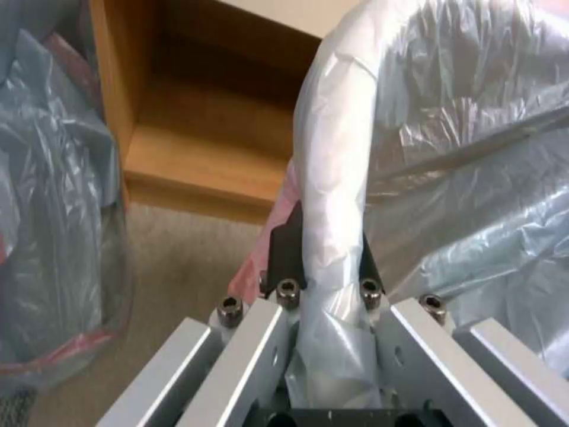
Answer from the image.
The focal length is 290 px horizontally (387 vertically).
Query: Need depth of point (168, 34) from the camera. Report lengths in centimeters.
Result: 56.6 cm.
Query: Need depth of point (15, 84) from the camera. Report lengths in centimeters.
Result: 31.3 cm.
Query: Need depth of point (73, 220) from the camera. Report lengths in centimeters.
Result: 30.5 cm.
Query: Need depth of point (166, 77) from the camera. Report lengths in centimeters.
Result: 50.5 cm.
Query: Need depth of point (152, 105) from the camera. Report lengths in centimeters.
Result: 46.5 cm.
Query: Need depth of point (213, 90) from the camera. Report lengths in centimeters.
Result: 53.2 cm.
